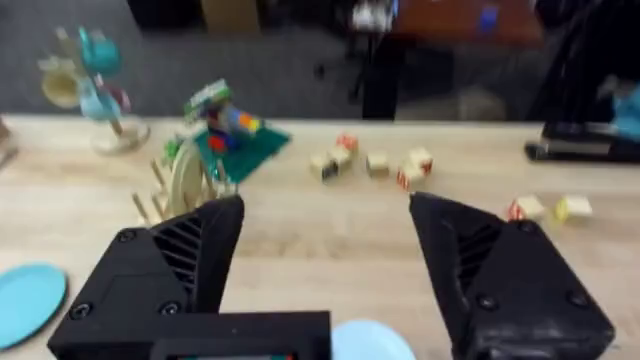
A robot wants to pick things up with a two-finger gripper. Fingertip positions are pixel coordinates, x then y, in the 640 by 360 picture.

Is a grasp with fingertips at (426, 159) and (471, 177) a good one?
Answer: No

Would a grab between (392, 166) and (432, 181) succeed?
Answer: Yes

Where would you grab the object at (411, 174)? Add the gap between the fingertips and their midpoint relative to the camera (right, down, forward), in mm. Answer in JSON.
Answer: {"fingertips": [[391, 184], [434, 164]], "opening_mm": 90, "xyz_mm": [145, -1, 594]}

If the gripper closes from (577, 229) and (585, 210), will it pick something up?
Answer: Yes

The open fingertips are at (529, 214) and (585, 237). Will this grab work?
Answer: No

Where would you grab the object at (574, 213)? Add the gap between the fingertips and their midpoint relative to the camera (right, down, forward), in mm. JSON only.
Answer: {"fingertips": [[539, 199], [601, 233]], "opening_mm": 87, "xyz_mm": [351, 59, 524]}

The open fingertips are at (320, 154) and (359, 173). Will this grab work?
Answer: Yes

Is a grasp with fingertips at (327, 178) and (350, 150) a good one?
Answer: No

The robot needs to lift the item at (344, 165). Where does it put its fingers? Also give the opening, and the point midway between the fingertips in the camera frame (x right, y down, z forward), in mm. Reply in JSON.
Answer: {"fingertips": [[328, 146], [362, 161]], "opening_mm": 70, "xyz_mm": [36, -37, 634]}

